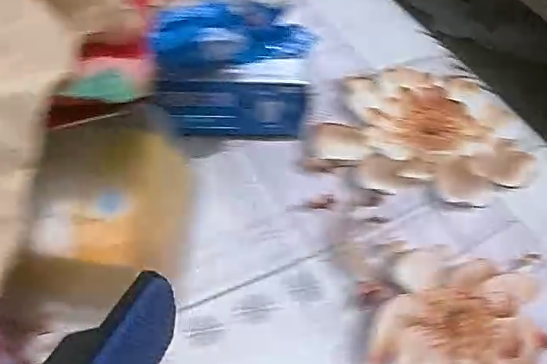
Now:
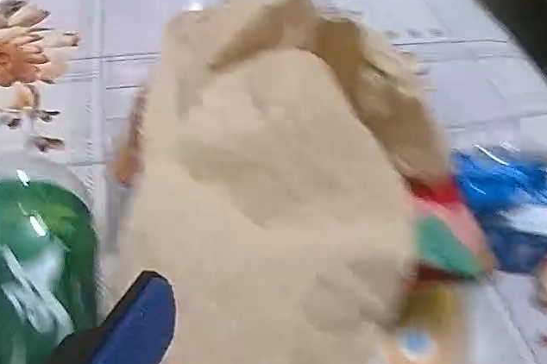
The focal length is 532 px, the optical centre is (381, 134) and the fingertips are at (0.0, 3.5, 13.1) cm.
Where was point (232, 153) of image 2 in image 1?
out of view
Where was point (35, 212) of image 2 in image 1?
out of view
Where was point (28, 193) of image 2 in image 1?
out of view
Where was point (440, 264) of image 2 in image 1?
[88, 96]
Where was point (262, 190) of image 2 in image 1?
out of view
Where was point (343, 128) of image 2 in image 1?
out of view
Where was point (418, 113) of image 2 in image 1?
out of view
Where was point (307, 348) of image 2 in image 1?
out of view
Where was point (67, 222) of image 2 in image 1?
out of view
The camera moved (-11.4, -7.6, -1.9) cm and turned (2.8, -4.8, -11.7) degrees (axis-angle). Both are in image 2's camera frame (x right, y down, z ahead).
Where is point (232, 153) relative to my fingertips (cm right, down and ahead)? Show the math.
Same point in image 1: out of view, so can't triangulate
Depth ≈ 19.7 cm
Right of the camera ≈ -5.7 cm
Down from the camera ≈ 0.7 cm
From the fingertips = (right, down, depth) - fingertips = (-5.7, 0.7, 19.7) - (0.0, 3.5, 13.1) = (-5.7, -2.8, 6.6) cm
Between the fingers? no
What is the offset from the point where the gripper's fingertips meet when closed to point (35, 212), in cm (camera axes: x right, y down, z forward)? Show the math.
Same point in image 1: out of view, so can't triangulate
Depth ≈ 17.0 cm
Right of the camera ≈ -13.2 cm
Down from the camera ≈ 3.0 cm
From the fingertips = (right, down, depth) - fingertips = (-13.2, 3.0, 17.0) - (0.0, 3.5, 13.1) = (-13.2, -0.5, 3.9) cm
Between the fingers? no
